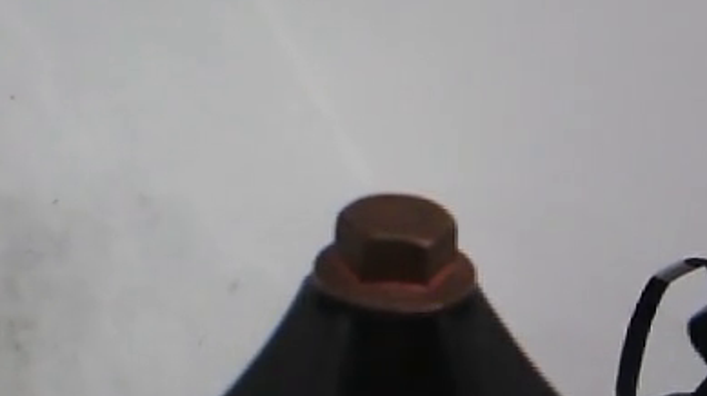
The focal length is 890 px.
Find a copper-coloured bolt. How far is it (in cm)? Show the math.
Location: (393, 260)
Opposite edges: (322, 254), (460, 254)
Size in the image = 460 − 322 = 138 px
Actual size ≈ 1.8 cm
Distance from the camera = focal length × actual size ÷ size in the image = 890 × 1.8 ÷ 138 = 11.6 cm
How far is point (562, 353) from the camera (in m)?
0.74
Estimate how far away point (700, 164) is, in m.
0.70
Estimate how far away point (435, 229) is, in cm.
11.1
